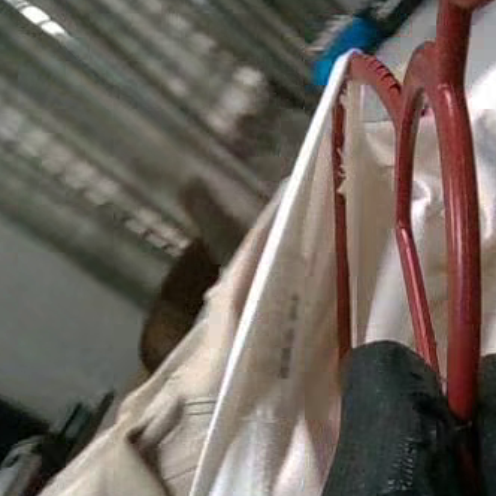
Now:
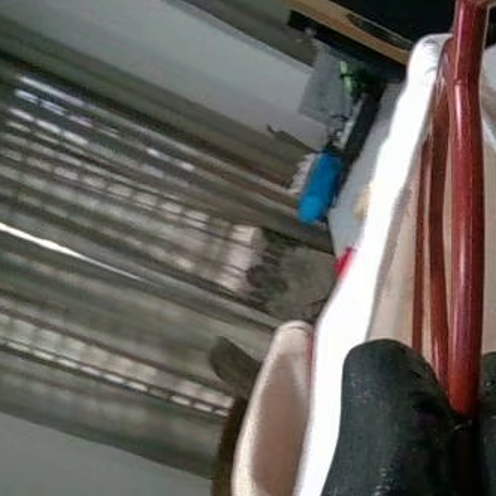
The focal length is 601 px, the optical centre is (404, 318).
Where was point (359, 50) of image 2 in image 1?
out of view
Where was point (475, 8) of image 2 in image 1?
on the gripper
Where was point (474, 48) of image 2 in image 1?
on the gripper
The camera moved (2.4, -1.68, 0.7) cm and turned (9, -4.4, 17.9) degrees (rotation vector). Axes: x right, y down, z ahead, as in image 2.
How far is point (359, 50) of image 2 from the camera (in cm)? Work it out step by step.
In image 1: out of view, so can't triangulate
Estimated depth ≈ 107.6 cm
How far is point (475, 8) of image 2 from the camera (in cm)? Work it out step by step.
In image 1: it moves with the camera, so can't triangulate
Estimated depth ≈ 8.8 cm
